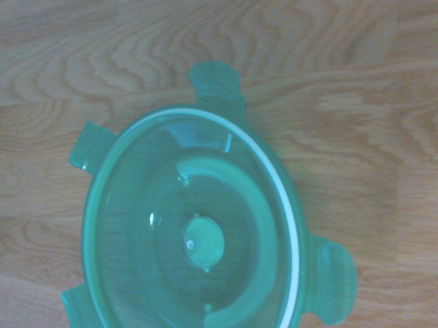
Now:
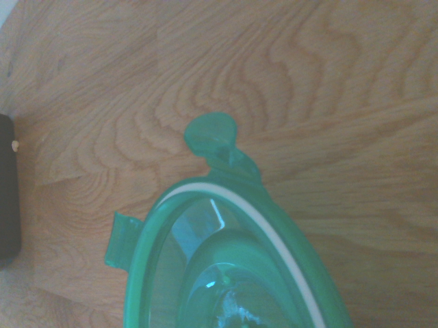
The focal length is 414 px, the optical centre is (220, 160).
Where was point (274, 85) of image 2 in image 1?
[221, 50]
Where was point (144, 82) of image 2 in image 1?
[101, 29]
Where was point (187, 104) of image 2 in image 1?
[144, 53]
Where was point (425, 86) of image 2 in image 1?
[315, 65]
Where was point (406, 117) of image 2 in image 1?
[303, 82]
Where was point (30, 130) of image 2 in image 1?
out of view
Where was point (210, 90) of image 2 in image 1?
[167, 46]
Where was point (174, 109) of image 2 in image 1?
[132, 56]
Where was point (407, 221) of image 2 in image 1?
[296, 142]
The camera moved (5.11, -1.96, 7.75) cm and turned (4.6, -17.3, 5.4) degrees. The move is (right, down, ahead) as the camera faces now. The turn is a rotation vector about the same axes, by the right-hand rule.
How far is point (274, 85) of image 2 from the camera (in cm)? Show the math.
Same point in image 1: (221, 50)
Lens distortion: small
Corrected for the turn = (221, 50) rotated by (-4.6, 17.3, -5.4) degrees = (339, 75)
Shift in x = 339 - 274 = 65 px
Pixels from centre = 339 - 220 = 119 px
Depth = (focal length × move right - pixels from centre × move ahead) / shift = (414 × 5.11 - 119 × 7.75) / 65 = (2115.54 - 922.25) / 65 = 1193.29 / 65 = 18.4 cm
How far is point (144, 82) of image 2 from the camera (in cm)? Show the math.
Same point in image 1: (101, 29)
Lens distortion: small
Corrected for the turn = (101, 29) rotated by (-4.6, 17.3, -5.4) degrees = (221, 75)
Shift in x = 221 - 144 = 77 px
Pixels from centre = 221 - 220 = 1 px
Depth = (focal length × move right - pixels from centre × move ahead) / shift = (414 × 5.11 - 1 × 7.75) / 77 = (2115.54 - 7.75) / 77 = 2107.79 / 77 = 27.4 cm
